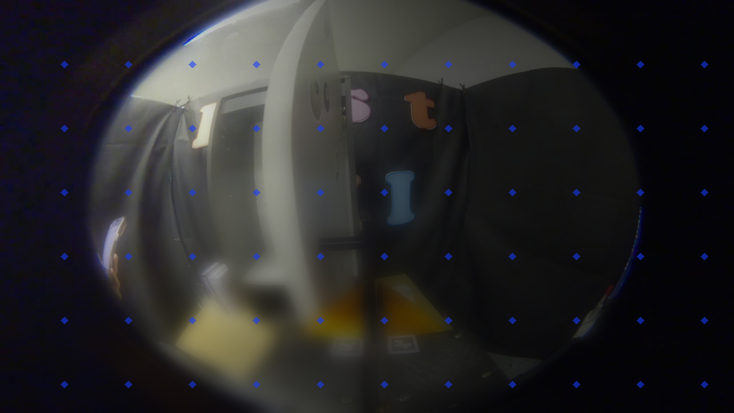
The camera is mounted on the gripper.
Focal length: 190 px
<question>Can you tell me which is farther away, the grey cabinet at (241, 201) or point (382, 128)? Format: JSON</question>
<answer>{"value": "point (382, 128)"}</answer>
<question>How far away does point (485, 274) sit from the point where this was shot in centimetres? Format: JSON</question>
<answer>{"value_cm": 84.7}</answer>
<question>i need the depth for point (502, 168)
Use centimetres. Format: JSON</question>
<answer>{"value_cm": 72.1}</answer>
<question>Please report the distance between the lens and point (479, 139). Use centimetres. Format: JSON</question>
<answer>{"value_cm": 82.3}</answer>
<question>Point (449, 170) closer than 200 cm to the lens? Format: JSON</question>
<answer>{"value": true}</answer>
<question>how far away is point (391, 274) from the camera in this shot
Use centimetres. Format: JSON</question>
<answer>{"value_cm": 106.3}</answer>
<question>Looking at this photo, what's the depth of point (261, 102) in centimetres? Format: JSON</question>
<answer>{"value_cm": 34.7}</answer>
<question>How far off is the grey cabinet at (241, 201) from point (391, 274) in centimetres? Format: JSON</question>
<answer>{"value_cm": 90.4}</answer>
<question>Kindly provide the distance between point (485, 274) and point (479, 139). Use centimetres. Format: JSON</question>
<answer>{"value_cm": 84.7}</answer>
